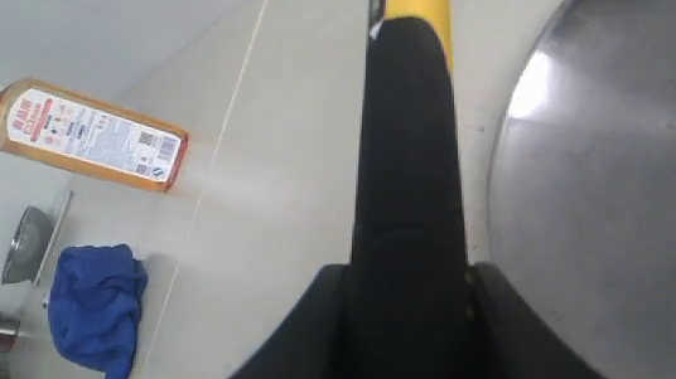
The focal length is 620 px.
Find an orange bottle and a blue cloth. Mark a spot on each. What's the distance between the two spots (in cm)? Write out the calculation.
Orange bottle: at (88, 139), depth ≈ 75.0 cm
Blue cloth: at (92, 315), depth ≈ 69.1 cm
Gap across the image ≈ 19.7 cm
Depth gap = 75.0 − 69.1 = 5.9 cm
Distance = √(gap across the image² + depth gap²) = √(19.7² + 5.9²) = 20.6 cm
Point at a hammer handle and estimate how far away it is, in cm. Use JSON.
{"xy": [406, 110], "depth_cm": 10.8}
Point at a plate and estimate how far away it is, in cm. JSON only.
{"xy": [656, 174], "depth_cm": 22.6}
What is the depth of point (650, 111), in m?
0.240
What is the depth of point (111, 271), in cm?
72.8
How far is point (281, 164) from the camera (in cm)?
52.3
